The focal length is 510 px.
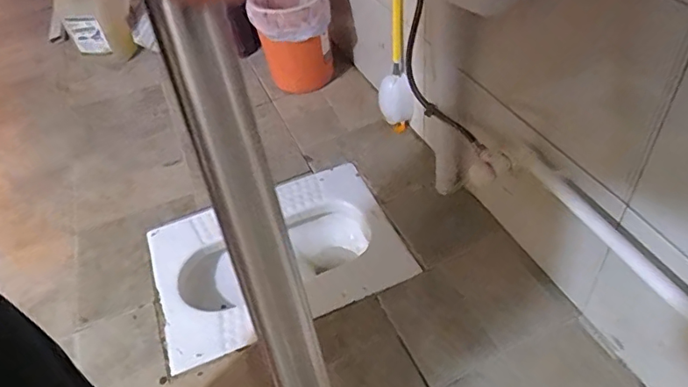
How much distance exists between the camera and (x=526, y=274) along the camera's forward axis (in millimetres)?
1037

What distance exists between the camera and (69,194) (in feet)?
4.472

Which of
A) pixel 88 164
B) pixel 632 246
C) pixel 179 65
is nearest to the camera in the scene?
pixel 179 65

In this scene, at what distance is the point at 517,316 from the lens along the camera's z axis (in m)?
0.972

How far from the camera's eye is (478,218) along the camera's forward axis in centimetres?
116.7

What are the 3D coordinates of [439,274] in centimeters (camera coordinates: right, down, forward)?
(20.2, 17.0, 107.3)

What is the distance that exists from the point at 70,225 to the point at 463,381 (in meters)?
0.983

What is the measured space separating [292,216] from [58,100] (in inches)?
40.00

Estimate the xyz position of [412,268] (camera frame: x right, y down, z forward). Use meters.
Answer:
(0.147, 0.161, 1.091)

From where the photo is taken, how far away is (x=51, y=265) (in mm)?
1162

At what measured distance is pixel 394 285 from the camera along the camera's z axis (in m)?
1.076

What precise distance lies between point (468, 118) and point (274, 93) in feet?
2.216

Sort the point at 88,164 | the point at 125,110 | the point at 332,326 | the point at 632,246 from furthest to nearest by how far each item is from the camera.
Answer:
the point at 125,110 → the point at 88,164 → the point at 332,326 → the point at 632,246

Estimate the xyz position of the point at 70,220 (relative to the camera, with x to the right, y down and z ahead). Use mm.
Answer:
(-675, 67, 1282)

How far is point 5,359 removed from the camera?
539mm

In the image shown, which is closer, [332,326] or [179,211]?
[332,326]

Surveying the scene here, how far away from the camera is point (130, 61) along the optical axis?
67.79 inches

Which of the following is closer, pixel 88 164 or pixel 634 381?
pixel 634 381

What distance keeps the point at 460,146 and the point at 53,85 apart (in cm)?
141.0

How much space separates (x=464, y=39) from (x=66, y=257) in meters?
0.989

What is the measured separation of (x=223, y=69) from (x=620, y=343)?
3.004 ft

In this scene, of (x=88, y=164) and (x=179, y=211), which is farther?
(x=88, y=164)

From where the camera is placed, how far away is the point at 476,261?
42.69 inches
